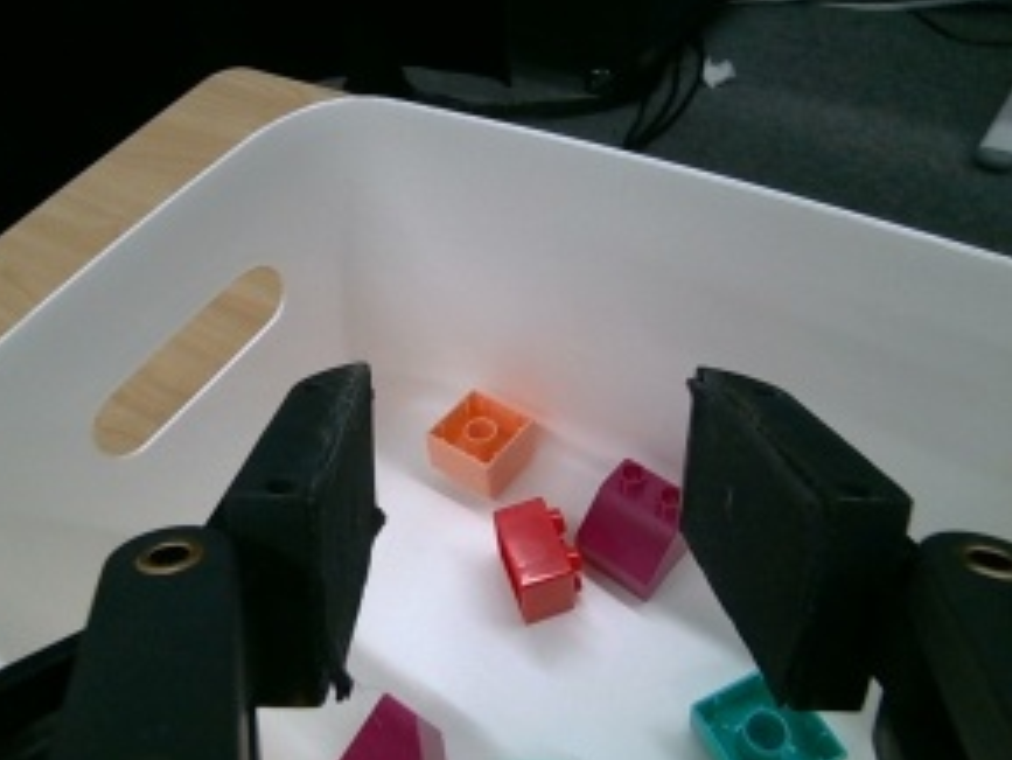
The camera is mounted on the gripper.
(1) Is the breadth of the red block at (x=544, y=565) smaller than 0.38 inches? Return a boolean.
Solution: false
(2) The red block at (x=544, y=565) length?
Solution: 1.6 inches
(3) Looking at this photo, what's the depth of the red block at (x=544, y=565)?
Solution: 10.2 inches
